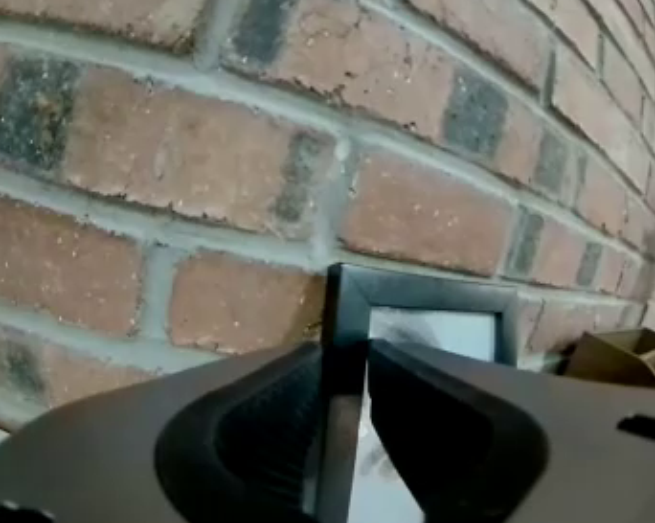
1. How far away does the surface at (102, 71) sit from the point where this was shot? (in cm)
Looks like 8 cm.
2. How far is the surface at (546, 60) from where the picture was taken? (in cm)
I'd say 12 cm.
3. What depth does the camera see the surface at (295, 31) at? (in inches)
Approximately 4 in.
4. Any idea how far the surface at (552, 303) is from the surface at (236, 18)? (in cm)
approx 27 cm
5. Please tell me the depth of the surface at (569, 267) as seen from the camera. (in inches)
Approximately 7 in.
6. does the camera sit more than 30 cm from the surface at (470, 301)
No
